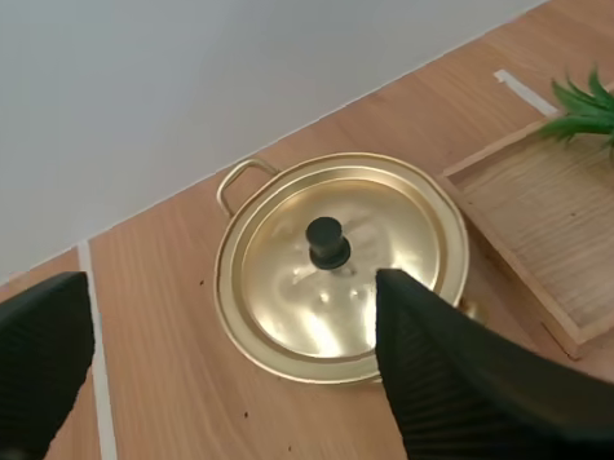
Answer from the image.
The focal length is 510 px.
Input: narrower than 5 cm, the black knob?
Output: Yes
